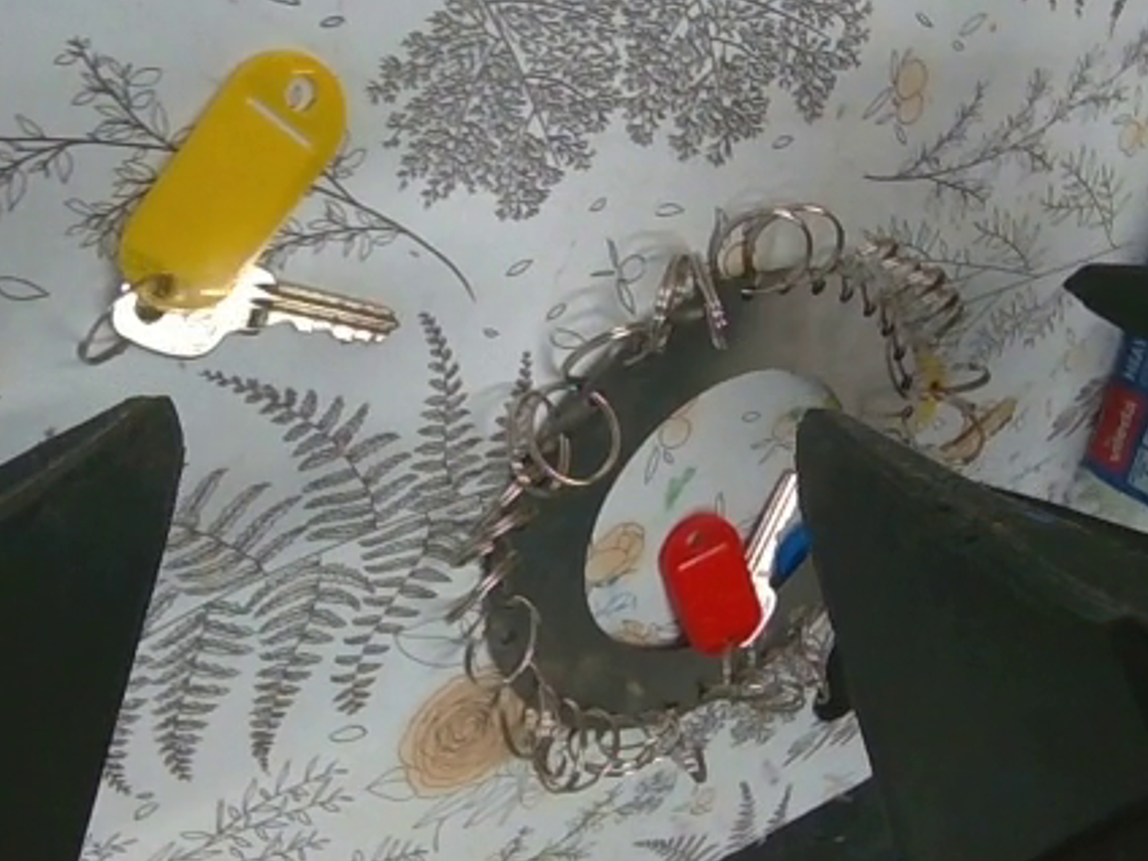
[request] Looking at the gripper camera image, is the yellow key near [263, 139] narrower than 1 centimetre?
[reply] no
[request] What depth direction, closer to the camera or farther from it, takes the yellow key near [263, 139] to the red key near [705, 567]?
[reply] farther
[request] right or left: where does the red key near [705, 567] have to go to get to the yellow key near [263, 139]?
[reply] left
[request] Does the red key near [705, 567] span more than 1 centimetre in width?
[reply] yes
[request] To reach the red key near [705, 567] in this image, which way should the yellow key near [263, 139] go vertically?
[reply] down
